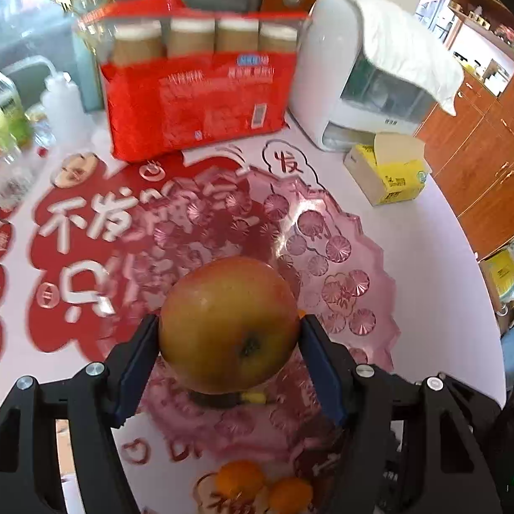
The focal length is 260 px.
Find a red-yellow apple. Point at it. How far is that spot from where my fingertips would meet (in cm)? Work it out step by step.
Where the fingertips would meet: at (226, 321), depth ≈ 13.1 cm
Red-yellow apple: at (229, 329), depth ≈ 9.0 cm
Ahead = object depth − fingertip depth = 9.0 − 13.1 = -4.1 cm
Right of the fingertips ≈ 0.1 cm
Down from the fingertips ≈ -0.8 cm
Straight-line distance = √(ahead² + right² + down²) = √((-4.1)² + 0.1² + (-0.8)²) = 4.2 cm
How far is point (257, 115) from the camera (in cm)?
35.3
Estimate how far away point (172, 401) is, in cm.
21.4
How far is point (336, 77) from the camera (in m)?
0.278
